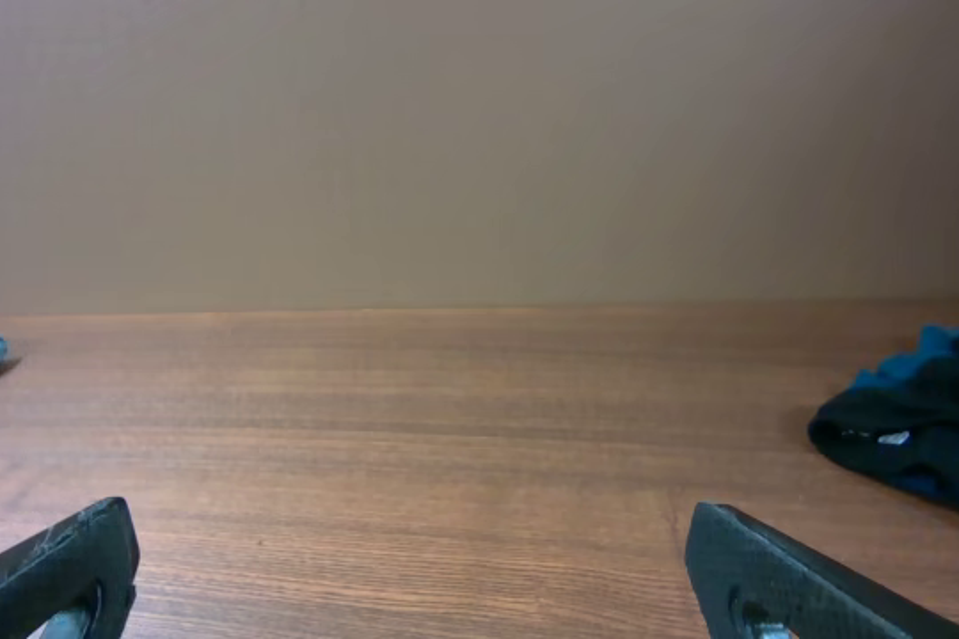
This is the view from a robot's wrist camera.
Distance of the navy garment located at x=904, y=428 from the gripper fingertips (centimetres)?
38.1 cm
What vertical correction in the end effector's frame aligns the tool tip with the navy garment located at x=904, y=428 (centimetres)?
13.1 cm down
